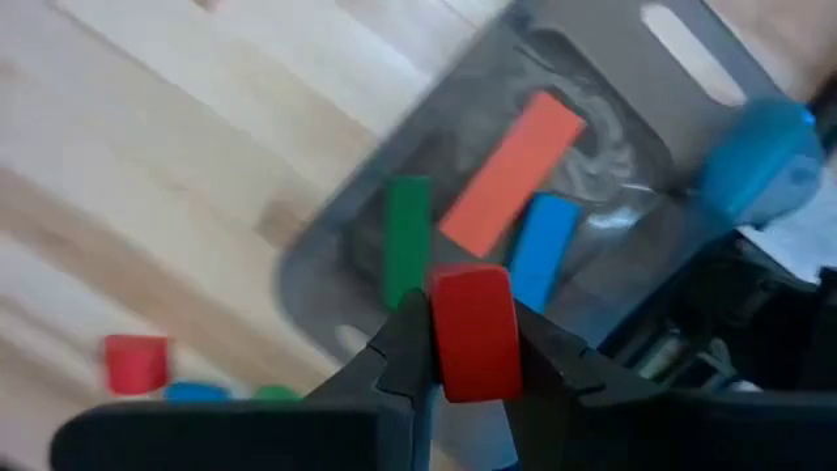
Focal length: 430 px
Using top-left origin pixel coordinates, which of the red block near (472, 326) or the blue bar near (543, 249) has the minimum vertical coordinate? the blue bar
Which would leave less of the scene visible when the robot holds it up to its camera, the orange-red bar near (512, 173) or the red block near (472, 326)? the orange-red bar
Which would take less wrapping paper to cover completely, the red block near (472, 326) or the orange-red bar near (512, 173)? the red block
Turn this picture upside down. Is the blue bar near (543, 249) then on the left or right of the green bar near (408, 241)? left
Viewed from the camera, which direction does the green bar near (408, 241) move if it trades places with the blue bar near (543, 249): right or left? right
